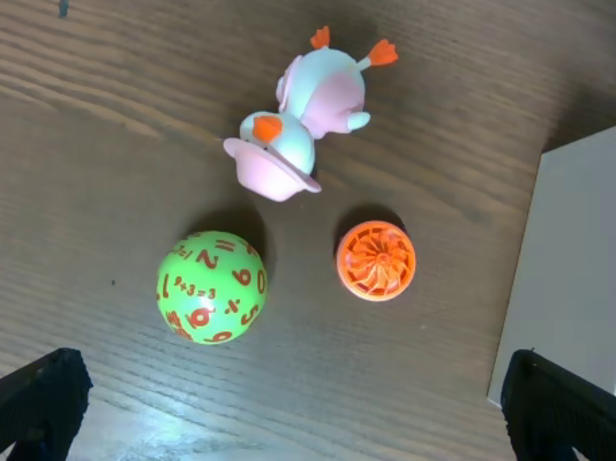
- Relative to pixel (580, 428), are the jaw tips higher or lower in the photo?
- Higher.
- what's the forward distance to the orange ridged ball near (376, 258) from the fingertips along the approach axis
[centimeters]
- 16.9 cm.
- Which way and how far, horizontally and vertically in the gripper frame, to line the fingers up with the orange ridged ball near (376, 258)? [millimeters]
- 57 mm right, 73 mm down.
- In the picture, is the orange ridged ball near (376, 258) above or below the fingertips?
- Above.
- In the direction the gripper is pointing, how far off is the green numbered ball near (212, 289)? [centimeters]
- 12.0 cm.
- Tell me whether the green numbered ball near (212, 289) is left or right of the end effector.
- Left.
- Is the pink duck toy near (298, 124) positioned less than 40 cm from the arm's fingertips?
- Yes.
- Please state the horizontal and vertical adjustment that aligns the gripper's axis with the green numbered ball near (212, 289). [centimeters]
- 3.9 cm left, 6.3 cm down.
